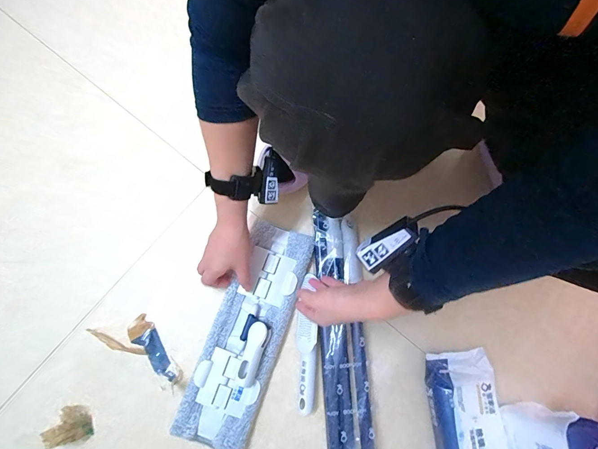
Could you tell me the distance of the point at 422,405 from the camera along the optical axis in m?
0.526

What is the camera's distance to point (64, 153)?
2.125ft

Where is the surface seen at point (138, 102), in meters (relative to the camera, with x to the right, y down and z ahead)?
(-0.363, -0.276, 0.721)

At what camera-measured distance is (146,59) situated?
2.362 ft

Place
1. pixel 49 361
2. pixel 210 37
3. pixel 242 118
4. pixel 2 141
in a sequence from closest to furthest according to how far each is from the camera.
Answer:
1. pixel 210 37
2. pixel 242 118
3. pixel 49 361
4. pixel 2 141

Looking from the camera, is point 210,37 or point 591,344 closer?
point 210,37

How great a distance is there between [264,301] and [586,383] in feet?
1.862

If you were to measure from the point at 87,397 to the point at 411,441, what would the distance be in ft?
1.734

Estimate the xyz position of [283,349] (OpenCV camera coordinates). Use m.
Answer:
(-0.026, 0.212, 0.541)

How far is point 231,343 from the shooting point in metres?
0.524

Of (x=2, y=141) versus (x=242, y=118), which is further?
(x=2, y=141)

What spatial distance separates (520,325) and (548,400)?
0.399 ft

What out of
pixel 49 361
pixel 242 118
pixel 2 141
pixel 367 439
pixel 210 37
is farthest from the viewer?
pixel 2 141

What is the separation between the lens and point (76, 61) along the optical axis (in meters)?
0.650

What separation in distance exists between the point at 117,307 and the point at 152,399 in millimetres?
162

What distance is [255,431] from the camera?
0.509m

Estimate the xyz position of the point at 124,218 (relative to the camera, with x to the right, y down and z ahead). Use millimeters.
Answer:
(-374, -12, 687)

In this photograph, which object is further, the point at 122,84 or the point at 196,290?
the point at 122,84

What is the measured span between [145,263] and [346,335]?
0.373 m

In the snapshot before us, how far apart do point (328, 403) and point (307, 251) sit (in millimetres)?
244

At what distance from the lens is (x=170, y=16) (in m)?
0.725

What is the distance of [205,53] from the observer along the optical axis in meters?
0.331

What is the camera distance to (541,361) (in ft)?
1.832
